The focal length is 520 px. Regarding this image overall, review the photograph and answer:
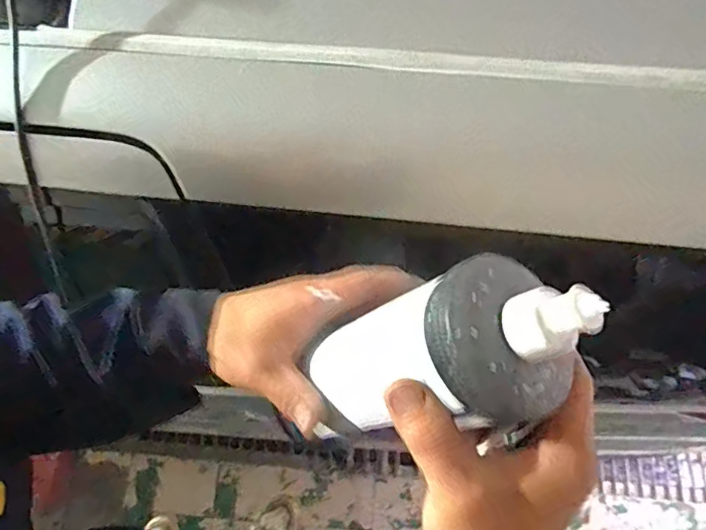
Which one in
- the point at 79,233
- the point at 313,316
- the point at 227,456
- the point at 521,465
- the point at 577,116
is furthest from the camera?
the point at 227,456

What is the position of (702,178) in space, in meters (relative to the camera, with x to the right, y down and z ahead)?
(0.435, -0.109, 0.680)

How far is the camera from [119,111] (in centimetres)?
54.0

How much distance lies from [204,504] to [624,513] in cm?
165.9

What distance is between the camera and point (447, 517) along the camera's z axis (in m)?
0.254

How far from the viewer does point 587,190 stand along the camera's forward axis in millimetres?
727

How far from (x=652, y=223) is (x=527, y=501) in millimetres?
582

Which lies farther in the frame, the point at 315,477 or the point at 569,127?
the point at 315,477

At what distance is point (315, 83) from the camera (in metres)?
0.585

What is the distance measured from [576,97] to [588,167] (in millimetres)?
102

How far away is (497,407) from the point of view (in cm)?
24.1

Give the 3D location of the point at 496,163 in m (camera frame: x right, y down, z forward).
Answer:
(0.192, -0.137, 0.714)

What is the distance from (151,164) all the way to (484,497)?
463mm

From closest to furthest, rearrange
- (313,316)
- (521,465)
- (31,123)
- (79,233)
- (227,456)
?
1. (521,465)
2. (313,316)
3. (31,123)
4. (79,233)
5. (227,456)

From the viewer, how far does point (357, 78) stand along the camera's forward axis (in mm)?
600

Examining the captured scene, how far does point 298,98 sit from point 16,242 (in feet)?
1.290

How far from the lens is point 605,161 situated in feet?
2.311

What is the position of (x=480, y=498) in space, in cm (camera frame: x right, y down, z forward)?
(6.1, 11.2, 25.5)

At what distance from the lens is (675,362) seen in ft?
4.390

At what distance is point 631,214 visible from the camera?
2.375 ft

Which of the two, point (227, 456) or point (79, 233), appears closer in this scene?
point (79, 233)

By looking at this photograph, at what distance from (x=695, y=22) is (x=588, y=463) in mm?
1037

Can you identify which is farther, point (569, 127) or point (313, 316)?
point (569, 127)
